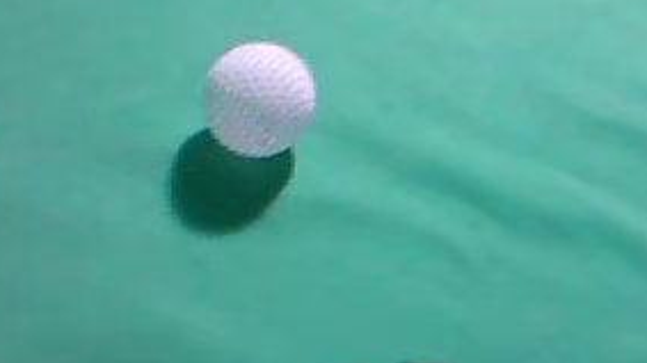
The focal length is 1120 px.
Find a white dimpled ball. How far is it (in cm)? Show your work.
Pixel: (261, 83)
Edges: (260, 44), (260, 156)
Apparent size = 156 - 44 = 112 px
Physical size ≈ 3.8 cm
Distance = focal length × physical size / apparent size = 1120 × 3.8 / 112 = 38.0 cm
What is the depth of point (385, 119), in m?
0.42
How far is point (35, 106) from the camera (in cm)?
40.7
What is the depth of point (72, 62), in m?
0.42
